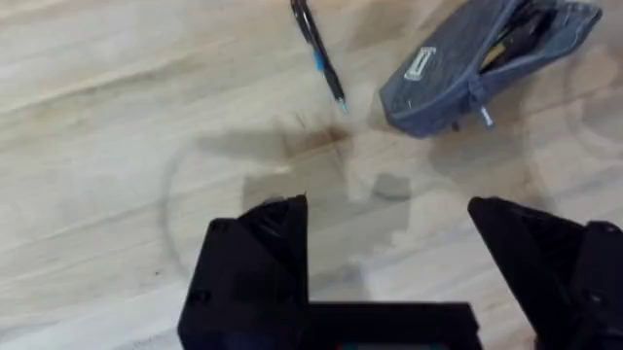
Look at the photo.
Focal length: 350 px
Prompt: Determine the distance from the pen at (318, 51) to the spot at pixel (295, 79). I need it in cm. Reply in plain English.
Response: The spot at pixel (295, 79) lies at a distance from the pen at (318, 51) of about 4.0 cm.

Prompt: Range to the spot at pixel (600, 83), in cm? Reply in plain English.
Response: From where the picture was taken, the spot at pixel (600, 83) is about 44.3 cm away.

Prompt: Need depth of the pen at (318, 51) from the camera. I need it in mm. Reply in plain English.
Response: From the lens, the pen at (318, 51) is about 397 mm away.

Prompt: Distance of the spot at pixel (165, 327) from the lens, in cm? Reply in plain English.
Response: In camera coordinates, the spot at pixel (165, 327) has a depth of 39.3 cm.

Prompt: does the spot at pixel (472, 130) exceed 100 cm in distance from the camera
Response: no

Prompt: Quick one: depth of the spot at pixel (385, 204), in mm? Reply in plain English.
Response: In camera coordinates, the spot at pixel (385, 204) has a depth of 417 mm.

